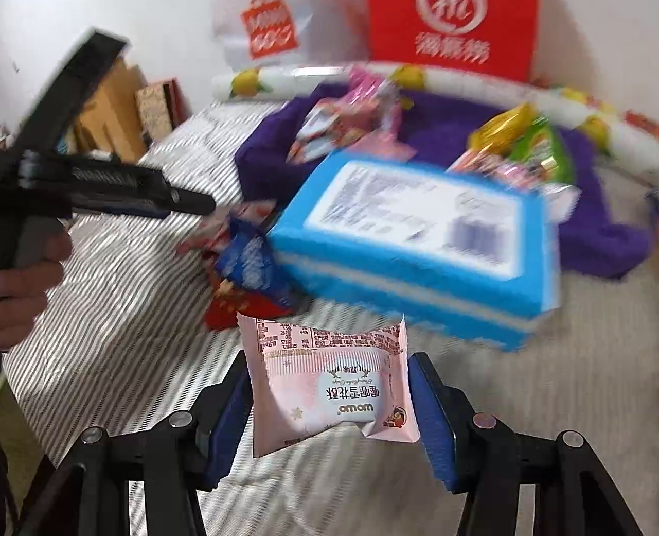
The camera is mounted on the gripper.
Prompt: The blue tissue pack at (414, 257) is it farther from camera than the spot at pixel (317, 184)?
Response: nope

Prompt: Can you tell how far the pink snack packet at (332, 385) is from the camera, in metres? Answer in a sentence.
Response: The pink snack packet at (332, 385) lies at roughly 0.10 metres from the camera.

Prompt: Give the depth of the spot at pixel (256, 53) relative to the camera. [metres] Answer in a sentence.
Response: Relative to the camera, the spot at pixel (256, 53) sits at a depth of 0.40 metres.

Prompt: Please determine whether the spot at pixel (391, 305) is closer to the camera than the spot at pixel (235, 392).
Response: nope

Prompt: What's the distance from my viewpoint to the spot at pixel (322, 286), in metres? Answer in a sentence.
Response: The image puts the spot at pixel (322, 286) at a depth of 0.20 metres.

